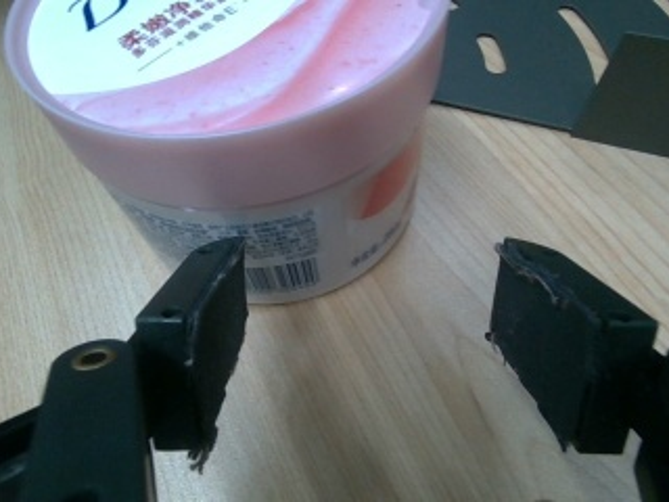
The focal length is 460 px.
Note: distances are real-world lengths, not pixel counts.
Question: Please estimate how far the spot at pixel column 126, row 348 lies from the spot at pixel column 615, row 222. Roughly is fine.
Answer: 144 mm

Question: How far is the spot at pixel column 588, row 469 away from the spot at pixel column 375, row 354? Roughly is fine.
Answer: 58 mm

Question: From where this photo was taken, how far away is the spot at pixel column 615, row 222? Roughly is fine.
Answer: 144 mm

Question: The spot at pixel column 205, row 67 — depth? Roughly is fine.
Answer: 84 mm

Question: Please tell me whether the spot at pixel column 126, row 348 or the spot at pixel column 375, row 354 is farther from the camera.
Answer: The spot at pixel column 375, row 354

